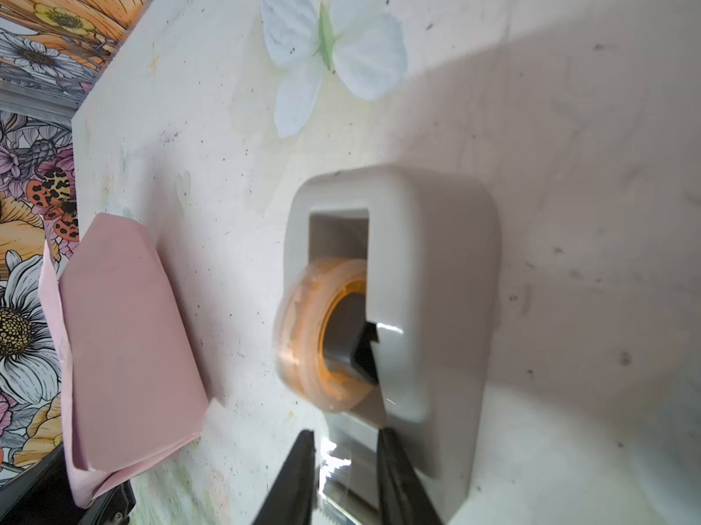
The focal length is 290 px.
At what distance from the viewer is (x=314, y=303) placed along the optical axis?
79mm

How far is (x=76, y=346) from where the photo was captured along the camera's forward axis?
8.07 inches

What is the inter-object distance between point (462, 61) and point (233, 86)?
0.164 metres

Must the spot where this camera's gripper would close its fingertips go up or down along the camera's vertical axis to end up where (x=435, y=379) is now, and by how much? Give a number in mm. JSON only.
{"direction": "up", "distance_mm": 26}

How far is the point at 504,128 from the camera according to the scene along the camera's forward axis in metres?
0.100

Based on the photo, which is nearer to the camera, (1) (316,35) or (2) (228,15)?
(1) (316,35)

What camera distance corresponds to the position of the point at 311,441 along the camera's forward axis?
0.084 m

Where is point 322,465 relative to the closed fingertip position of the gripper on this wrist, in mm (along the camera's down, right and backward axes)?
(19, -9, -19)

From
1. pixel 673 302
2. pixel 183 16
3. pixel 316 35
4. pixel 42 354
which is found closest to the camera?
pixel 673 302

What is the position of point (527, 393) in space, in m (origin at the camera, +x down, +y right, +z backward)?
(0.041, 0.059, -0.096)

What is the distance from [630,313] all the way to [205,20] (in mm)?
302

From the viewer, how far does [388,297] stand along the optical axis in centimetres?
7.2

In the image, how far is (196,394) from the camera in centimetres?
23.8

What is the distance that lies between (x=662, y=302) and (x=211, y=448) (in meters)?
0.311

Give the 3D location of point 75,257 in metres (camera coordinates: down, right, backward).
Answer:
(-0.003, -0.225, -0.238)

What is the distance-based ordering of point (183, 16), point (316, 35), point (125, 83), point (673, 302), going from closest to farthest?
1. point (673, 302)
2. point (316, 35)
3. point (183, 16)
4. point (125, 83)

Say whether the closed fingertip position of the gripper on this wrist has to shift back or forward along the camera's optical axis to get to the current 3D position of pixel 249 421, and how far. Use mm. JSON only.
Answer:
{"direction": "forward", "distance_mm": 120}

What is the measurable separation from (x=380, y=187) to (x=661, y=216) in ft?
0.238

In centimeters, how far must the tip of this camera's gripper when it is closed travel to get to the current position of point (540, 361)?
6.9

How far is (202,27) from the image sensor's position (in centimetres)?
23.3

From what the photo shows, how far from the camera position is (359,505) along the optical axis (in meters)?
0.093

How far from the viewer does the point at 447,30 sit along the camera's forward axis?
11.2 centimetres

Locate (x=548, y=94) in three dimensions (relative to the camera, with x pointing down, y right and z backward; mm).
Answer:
(-47, 60, -92)

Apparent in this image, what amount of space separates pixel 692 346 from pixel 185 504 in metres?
0.419

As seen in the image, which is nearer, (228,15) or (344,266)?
(344,266)

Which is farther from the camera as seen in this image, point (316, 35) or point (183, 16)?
point (183, 16)

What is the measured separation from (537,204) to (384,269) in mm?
58
